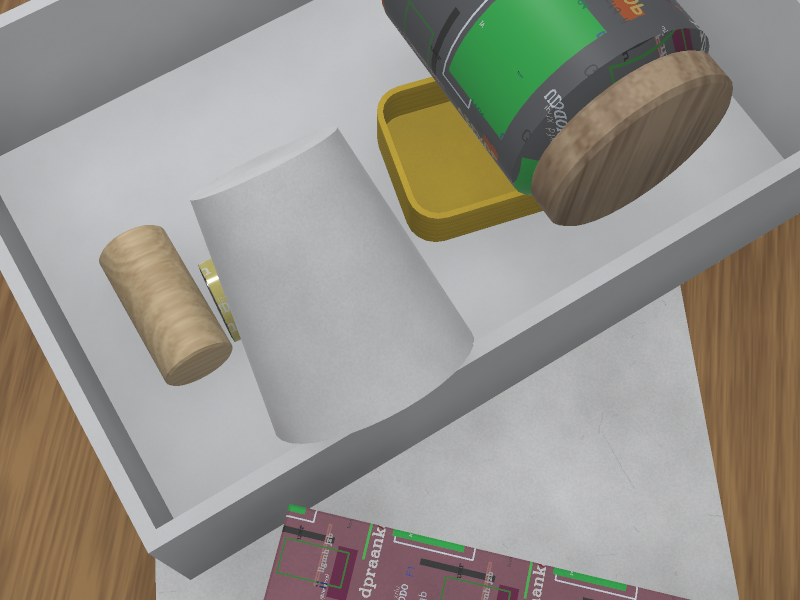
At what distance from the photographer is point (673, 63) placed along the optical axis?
351 mm

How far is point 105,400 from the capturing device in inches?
15.59

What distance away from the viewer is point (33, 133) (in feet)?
1.478

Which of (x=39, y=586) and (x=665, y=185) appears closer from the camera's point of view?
(x=39, y=586)

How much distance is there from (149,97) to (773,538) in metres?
0.310

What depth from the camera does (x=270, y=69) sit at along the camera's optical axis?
1.533 feet

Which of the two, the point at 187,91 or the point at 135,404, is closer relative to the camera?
the point at 135,404

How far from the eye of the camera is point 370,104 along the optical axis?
1.515ft

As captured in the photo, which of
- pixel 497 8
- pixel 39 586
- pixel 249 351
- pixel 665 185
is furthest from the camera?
pixel 665 185

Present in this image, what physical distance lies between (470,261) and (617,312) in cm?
6.3

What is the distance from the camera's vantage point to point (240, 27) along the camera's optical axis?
0.467m

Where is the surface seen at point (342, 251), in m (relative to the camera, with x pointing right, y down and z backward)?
(-0.017, -0.014, -0.319)

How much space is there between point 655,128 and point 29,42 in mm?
232

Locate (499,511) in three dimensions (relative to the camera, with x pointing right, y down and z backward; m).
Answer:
(0.037, 0.080, -0.404)

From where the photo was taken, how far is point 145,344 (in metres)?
0.404

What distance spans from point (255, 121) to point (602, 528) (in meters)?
0.219

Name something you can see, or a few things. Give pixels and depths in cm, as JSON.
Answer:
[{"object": "cup", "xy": [327, 290], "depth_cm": 31.8}]

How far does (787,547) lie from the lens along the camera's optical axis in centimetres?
40.1
